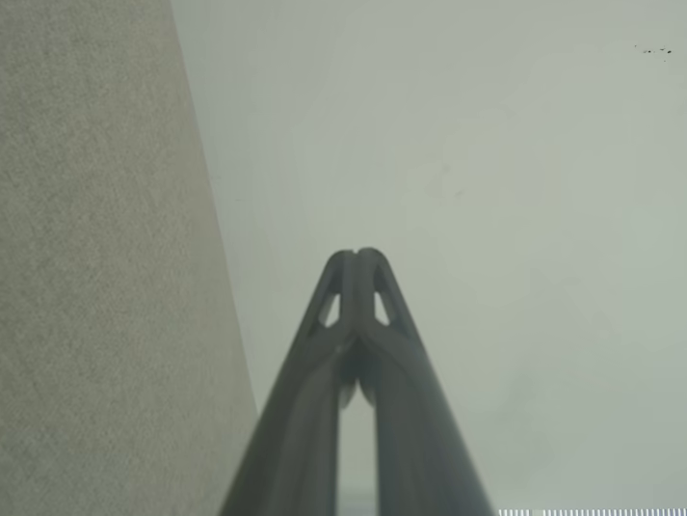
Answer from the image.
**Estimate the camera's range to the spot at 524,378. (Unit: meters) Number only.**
0.880

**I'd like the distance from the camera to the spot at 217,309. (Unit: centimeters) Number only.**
41.9

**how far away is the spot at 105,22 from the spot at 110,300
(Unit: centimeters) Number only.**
14.4

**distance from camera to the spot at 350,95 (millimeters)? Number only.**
585

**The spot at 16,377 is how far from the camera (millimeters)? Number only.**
192

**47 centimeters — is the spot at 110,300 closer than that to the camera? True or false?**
True.

